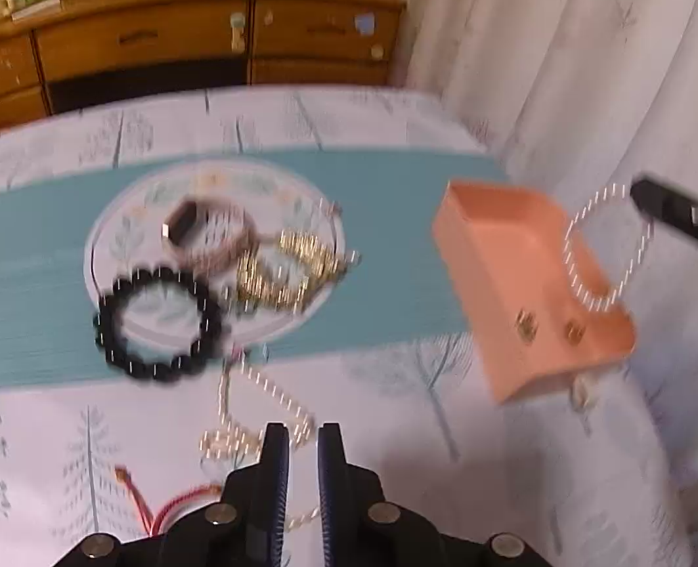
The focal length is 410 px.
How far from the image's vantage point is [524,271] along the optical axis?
1.130 ft

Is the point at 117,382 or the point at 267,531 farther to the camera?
the point at 117,382

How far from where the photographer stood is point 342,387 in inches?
9.65

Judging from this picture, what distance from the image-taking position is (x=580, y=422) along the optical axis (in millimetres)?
261

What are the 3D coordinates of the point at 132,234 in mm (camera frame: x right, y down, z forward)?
(-172, -43, 290)

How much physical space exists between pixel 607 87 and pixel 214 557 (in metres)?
0.599

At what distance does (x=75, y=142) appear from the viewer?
35.9cm

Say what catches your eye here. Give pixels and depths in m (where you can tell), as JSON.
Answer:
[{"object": "pearl chain", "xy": [250, 411]}, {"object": "tree-patterned cloth", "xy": [20, 457], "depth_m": 0.168}, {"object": "pink tray", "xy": [519, 279], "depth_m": 0.337}, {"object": "red cord", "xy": [176, 500]}, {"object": "round glass plate", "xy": [117, 233]}, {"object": "brown bracelet", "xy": [211, 233]}]

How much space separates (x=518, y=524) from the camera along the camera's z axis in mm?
207

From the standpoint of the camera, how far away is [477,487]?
0.719 feet

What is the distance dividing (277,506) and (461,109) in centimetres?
77.3

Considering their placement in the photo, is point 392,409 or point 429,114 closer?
point 392,409

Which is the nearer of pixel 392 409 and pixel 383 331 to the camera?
pixel 392 409

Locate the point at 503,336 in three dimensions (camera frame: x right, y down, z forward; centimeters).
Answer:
(10.3, 3.3, 25.1)

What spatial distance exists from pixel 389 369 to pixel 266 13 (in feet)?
2.753

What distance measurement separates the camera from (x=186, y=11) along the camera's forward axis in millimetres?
678

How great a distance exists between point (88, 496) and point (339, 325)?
0.195 metres

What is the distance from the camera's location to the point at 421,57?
79.1cm
